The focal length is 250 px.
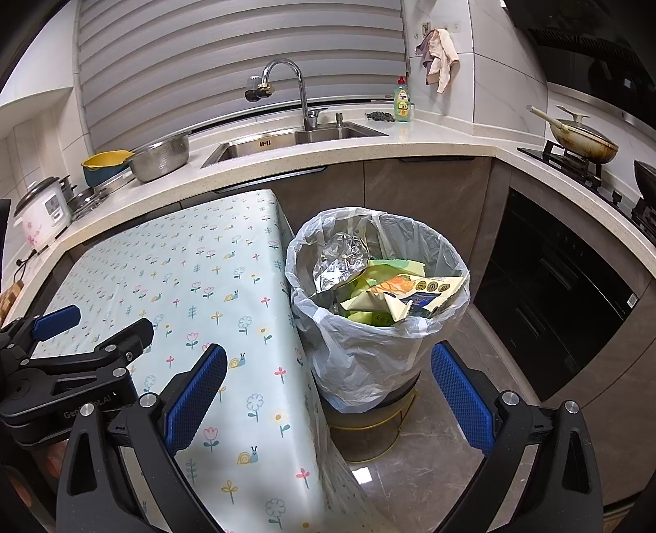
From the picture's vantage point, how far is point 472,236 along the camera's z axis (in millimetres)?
918

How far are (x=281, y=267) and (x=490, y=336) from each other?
3.416ft

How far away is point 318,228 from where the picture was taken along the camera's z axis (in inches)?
15.32

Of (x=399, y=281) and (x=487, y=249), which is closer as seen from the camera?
(x=399, y=281)

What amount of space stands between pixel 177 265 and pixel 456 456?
1.007 metres

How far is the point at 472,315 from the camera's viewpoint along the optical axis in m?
1.076

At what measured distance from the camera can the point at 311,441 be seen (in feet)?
0.576

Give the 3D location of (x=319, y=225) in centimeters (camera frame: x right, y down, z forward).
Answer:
(-1.6, -7.8, 39.0)

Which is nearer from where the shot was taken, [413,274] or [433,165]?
[413,274]

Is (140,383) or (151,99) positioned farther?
(151,99)

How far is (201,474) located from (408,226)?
436 millimetres

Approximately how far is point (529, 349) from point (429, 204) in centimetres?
67.9

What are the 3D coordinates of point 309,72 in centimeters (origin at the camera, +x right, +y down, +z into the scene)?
(-9.0, -92.4, 88.5)

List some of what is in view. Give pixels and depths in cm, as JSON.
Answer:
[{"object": "lined trash bin", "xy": [369, 353], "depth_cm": 26.5}]

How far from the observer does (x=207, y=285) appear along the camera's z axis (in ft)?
1.065

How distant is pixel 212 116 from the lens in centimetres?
90.6

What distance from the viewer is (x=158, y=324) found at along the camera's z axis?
276mm

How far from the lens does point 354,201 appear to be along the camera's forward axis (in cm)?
70.5
